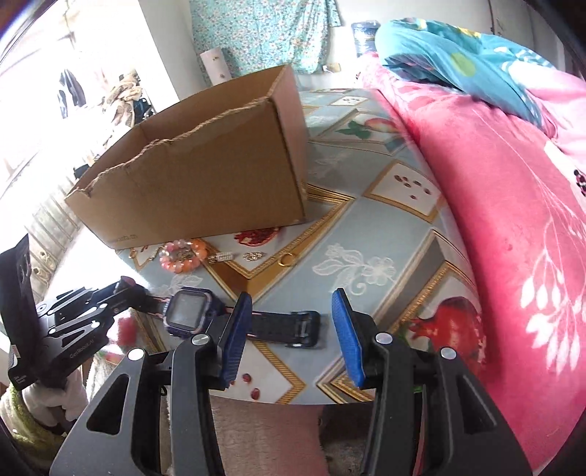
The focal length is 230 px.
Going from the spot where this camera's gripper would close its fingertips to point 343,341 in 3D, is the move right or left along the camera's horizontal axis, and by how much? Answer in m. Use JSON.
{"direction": "right", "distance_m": 0.022}

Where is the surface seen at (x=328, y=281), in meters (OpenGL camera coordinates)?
(0.027, -0.027, -0.157)

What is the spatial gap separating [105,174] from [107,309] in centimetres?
12.3

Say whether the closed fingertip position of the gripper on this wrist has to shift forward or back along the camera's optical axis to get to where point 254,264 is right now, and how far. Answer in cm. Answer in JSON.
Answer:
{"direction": "forward", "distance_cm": 5.8}

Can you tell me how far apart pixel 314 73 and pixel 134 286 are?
2221 millimetres

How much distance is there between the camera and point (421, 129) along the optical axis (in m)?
0.26

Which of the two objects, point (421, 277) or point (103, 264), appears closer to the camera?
point (421, 277)

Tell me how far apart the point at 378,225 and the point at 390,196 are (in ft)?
0.11

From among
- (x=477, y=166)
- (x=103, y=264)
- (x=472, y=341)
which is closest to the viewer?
(x=472, y=341)

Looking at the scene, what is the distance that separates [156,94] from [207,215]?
78.51 inches

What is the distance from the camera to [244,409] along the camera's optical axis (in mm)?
130

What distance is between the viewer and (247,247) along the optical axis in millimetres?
200

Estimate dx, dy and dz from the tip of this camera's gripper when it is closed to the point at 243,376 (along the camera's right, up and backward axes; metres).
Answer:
(-0.033, -0.053, 0.000)

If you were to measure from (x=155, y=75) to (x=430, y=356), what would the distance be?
215.2cm

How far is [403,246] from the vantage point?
0.483 ft

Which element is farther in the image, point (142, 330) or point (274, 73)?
point (274, 73)

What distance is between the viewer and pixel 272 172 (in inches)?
6.21

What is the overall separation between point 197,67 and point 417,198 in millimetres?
2358

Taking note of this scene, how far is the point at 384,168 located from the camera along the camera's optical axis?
0.681ft

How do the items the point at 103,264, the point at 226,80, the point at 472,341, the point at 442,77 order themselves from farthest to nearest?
1. the point at 226,80
2. the point at 442,77
3. the point at 103,264
4. the point at 472,341

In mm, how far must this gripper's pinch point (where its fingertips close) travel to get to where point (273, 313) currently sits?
25

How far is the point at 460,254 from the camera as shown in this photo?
0.13m

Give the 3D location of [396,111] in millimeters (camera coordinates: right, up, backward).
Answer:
(203, 250, -342)

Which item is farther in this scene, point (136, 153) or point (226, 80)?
point (226, 80)

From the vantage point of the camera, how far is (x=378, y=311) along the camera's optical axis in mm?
126

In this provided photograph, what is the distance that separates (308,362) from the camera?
0.13m

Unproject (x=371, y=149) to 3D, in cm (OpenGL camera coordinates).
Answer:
(9.5, 10.9, -23.8)
